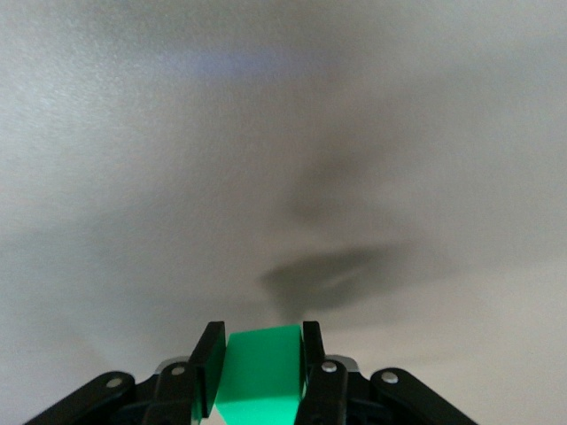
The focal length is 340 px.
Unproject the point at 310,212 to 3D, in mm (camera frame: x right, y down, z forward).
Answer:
(11, -1, 152)

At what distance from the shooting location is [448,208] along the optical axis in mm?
145

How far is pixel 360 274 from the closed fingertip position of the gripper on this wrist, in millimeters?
57

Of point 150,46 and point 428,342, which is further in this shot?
point 428,342

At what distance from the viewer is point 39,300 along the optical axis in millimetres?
202

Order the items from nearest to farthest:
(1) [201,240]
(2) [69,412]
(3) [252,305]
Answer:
(2) [69,412] → (1) [201,240] → (3) [252,305]

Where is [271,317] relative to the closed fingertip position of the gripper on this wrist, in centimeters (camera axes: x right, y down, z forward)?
(0.3, -0.1, 2.9)

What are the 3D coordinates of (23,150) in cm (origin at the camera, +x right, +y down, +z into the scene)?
(-11.2, -2.7, 14.5)

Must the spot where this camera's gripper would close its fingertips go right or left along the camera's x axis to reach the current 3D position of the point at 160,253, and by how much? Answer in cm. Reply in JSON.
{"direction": "left", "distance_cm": 5.2}

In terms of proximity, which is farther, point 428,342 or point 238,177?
point 428,342

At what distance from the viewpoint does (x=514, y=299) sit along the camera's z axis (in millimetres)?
171

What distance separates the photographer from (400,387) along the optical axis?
10.2 cm

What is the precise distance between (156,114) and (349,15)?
0.257 feet

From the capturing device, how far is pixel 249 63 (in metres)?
0.119

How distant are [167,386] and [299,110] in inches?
4.07

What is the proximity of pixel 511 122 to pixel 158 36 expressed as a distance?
0.128 meters

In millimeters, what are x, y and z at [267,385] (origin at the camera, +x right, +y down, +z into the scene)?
(-7, 66, 130)

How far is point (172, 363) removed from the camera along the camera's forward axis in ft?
0.392

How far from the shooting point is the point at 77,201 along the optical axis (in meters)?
0.158

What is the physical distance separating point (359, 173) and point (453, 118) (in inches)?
1.54

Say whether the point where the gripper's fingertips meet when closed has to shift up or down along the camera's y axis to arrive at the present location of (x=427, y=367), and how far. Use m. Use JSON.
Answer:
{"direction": "down", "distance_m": 0.035}

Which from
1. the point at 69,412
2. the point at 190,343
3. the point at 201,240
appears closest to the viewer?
the point at 69,412

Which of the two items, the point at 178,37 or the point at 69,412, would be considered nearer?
the point at 69,412

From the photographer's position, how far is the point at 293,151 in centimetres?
13.6

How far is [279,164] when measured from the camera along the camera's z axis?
0.458 feet

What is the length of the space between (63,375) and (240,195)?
0.216m

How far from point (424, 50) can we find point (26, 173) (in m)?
0.170
